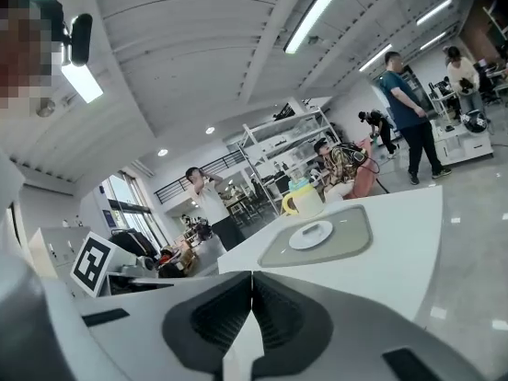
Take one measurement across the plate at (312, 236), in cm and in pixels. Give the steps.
True size ≈ 15.5 cm
Edges: (289, 246), (332, 224)
Size in the image = √((332 - 289)² + (246 - 224)²) = 48 px
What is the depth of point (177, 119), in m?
2.181
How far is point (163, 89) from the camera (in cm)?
144.6
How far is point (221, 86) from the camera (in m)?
2.039
